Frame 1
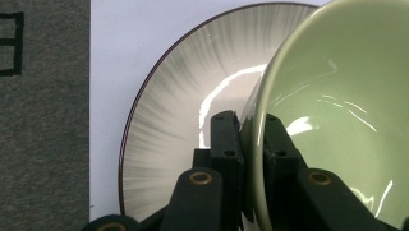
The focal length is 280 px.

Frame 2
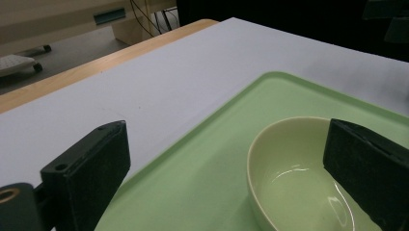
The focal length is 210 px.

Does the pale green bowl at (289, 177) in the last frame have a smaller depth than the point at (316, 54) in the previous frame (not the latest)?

no

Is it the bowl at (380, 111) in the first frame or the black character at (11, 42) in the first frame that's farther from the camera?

black character

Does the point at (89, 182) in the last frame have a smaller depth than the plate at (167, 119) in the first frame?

yes

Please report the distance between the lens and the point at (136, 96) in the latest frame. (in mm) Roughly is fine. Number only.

318

